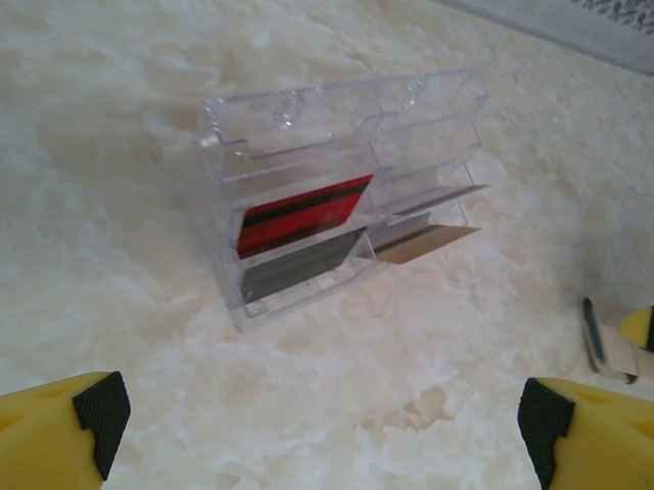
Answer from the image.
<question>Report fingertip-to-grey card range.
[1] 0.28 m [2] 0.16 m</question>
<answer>[2] 0.16 m</answer>
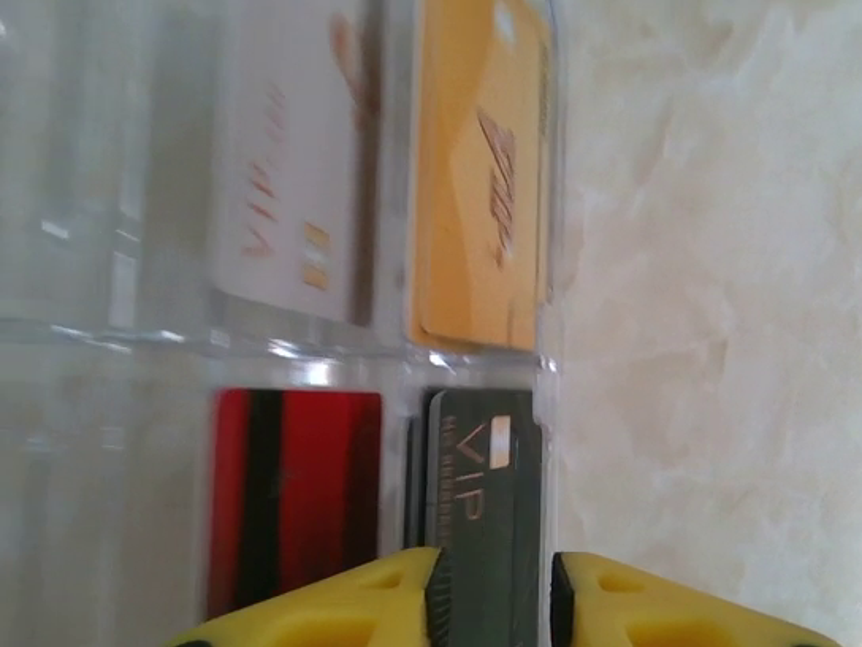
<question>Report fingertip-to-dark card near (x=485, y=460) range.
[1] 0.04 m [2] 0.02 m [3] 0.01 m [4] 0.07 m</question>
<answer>[1] 0.04 m</answer>
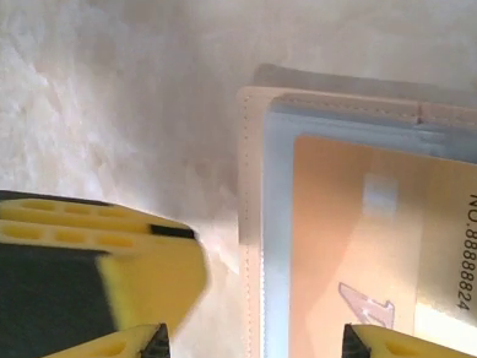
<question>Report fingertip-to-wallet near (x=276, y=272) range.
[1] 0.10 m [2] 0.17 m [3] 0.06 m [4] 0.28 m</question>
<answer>[3] 0.06 m</answer>
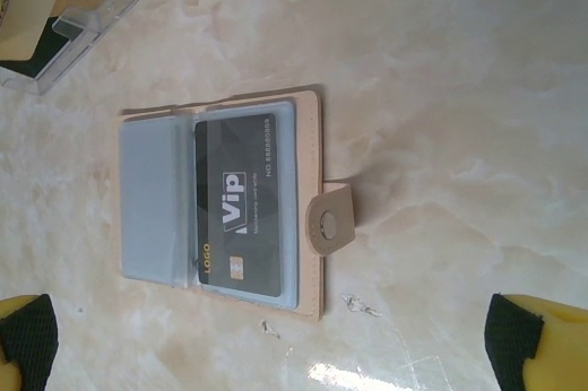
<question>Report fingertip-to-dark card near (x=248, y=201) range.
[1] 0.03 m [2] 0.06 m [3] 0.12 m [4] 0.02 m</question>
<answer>[3] 0.12 m</answer>
